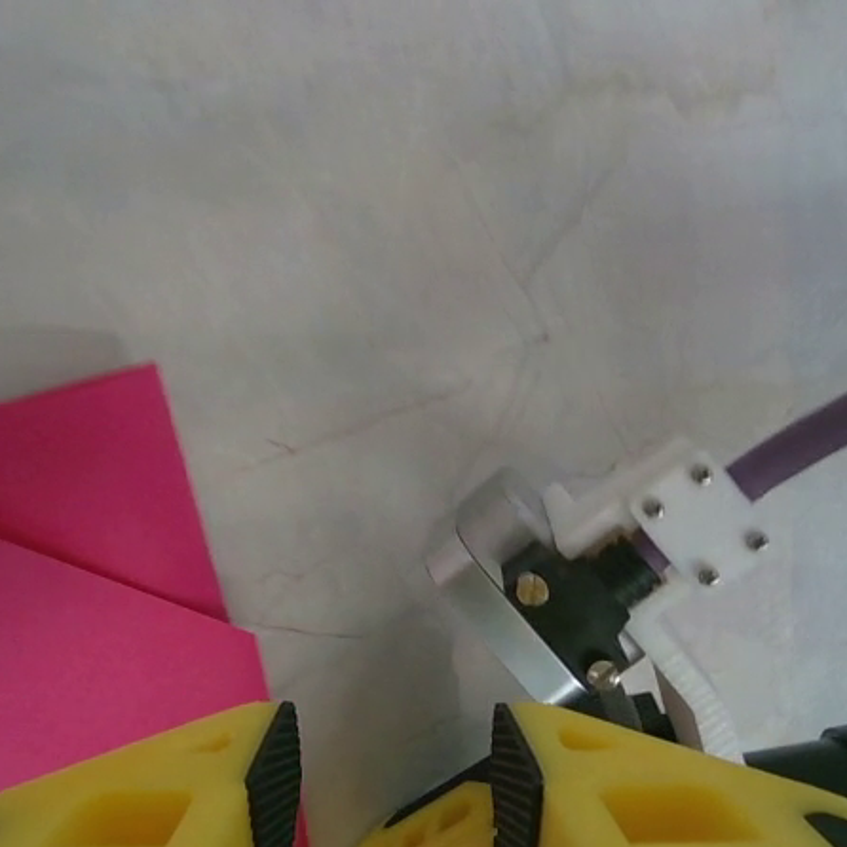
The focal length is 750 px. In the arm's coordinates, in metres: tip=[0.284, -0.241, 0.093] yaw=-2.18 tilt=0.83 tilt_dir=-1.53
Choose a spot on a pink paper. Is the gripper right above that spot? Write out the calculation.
Pink paper: at (16, 663)
Going straight down, the gripper lands at: (144, 636)
Offset right in the image ≈ -0.024 m
Offset up in the image ≈ -0.001 m
Image right, in the arm's axes = (cos(yaw), sin(yaw)) = (cos(-2.18), sin(-2.18)) = (-0.572, -0.820)
Image up, in the arm's axes = (-sin(yaw), cos(yaw)) = (0.820, -0.572)
Move = offset right * image right + offset up * image up = -0.024 * (-0.572, -0.820) + (-0.001) * (0.820, -0.572) = (0.013, 0.020) m
Target = tip + move = (0.284, -0.241) + (0.013, 0.020) = (0.297, -0.221) m
Length of the move = sqrt(0.013^2 + 0.020^2) = 0.024 m
Lined up (within 0.02 m)? 0.024 >= 0.02, so no
